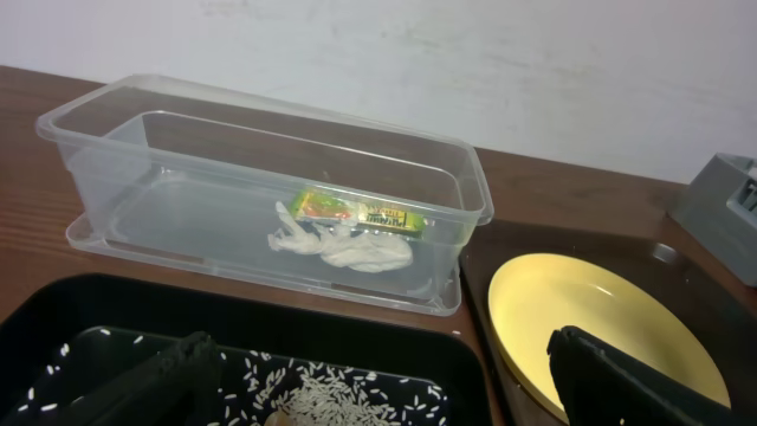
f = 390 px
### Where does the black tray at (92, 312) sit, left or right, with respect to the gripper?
left

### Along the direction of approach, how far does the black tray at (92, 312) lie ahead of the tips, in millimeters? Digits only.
116

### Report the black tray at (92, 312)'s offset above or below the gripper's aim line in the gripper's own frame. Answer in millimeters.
down: 90

